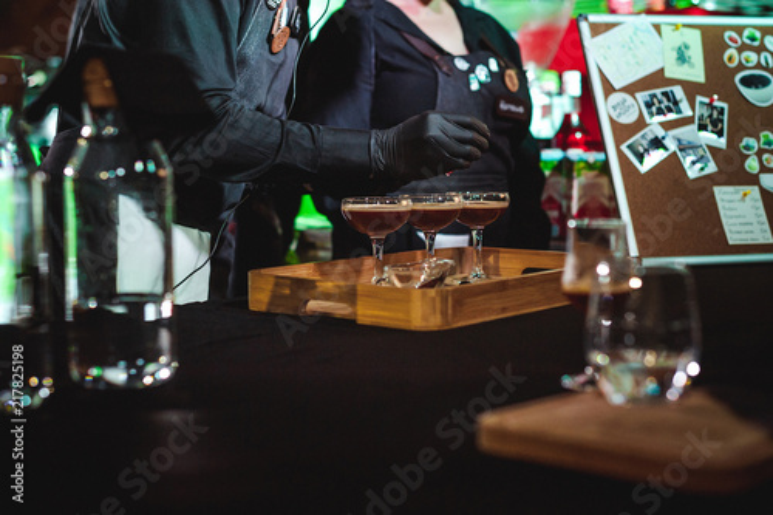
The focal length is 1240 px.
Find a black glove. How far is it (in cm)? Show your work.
Location: (427, 146)
Opposite edges: (371, 158), (489, 133)
Size in pixels = √((489 - 371)² + (158 - 133)²) = 121 px
True size ≈ 17.6 cm
Depth = focal length · true size / size in pixels = 1240 · 17.6 / 121 = 180.4 cm
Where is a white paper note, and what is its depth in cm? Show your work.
Location: (628, 51)
Opposite edges: (597, 62), (660, 40)
Size in pixels = √((660 - 597)² + (62 - 40)²) = 67 px
True size ≈ 11.3 cm
Depth = focal length · true size / size in pixels = 1240 · 11.3 / 67 = 209.1 cm
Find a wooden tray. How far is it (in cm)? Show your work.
Location: (407, 303)
Opposite edges: (249, 294), (558, 285)
Size in pixels = √((558 - 249)² + (294 - 285)²) = 309 px
True size ≈ 36.8 cm
Depth = focal length · true size / size in pixels = 1240 · 36.8 / 309 = 147.7 cm
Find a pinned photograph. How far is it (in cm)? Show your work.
Location: (648, 147)
Opposite edges: (629, 158), (667, 136)
Size in pixels = √((667 - 629)² + (158 - 136)²) = 44 px
True size ≈ 7.1 cm
Depth = focal length · true size / size in pixels = 1240 · 7.1 / 44 = 200.1 cm
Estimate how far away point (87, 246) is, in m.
1.284
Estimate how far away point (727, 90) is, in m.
2.133
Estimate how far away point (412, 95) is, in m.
2.148
